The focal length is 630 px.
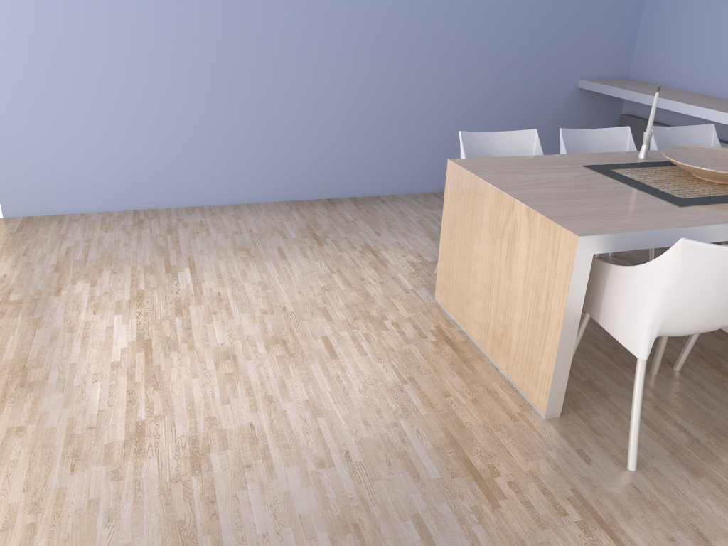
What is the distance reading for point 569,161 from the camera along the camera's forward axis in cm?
292

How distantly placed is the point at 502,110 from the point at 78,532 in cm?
403

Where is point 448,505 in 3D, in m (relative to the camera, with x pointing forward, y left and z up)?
(1.91, -0.25, -0.70)

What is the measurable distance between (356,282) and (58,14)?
2.34m

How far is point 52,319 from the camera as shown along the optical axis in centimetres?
284

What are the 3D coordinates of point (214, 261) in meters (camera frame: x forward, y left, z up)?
(3.49, 0.83, 0.06)

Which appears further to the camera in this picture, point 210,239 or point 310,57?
point 310,57

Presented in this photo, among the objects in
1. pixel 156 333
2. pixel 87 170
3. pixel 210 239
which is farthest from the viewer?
pixel 87 170

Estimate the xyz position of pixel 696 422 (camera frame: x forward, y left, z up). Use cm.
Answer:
(233, -123, -55)

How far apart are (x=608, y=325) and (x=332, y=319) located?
4.14ft

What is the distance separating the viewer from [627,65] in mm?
4932

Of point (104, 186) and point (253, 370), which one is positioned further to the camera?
point (104, 186)

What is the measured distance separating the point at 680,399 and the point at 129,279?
2.61 m

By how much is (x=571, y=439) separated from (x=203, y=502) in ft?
4.12

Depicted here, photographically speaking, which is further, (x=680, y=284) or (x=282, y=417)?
(x=282, y=417)

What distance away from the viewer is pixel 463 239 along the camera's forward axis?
9.20 ft

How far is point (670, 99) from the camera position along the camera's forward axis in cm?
402

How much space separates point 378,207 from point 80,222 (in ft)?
6.42

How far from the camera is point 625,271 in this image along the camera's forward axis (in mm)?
2055

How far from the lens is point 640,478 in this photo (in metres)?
2.04

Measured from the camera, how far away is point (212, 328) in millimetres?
2821

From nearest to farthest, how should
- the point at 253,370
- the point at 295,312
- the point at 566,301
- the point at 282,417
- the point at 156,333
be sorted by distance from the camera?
the point at 566,301, the point at 282,417, the point at 253,370, the point at 156,333, the point at 295,312

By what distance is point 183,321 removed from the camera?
2.87 metres
